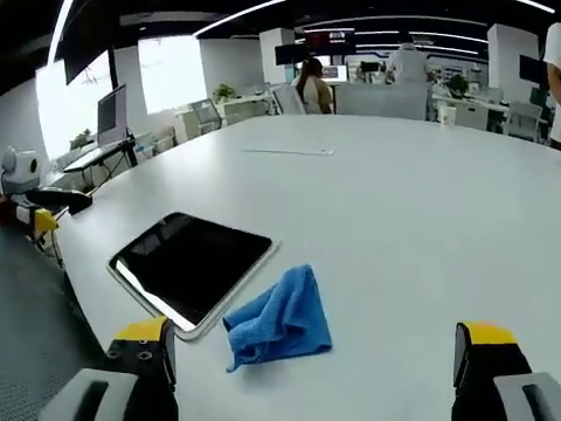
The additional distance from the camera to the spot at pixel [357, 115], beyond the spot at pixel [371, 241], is 828 mm.
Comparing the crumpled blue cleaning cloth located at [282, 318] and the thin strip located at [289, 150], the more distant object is the thin strip.
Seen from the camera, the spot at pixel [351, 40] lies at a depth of 2327 mm.
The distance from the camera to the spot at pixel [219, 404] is 134 mm.
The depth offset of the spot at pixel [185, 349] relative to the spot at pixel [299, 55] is -3056 mm.
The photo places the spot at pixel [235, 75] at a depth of 5273 mm.
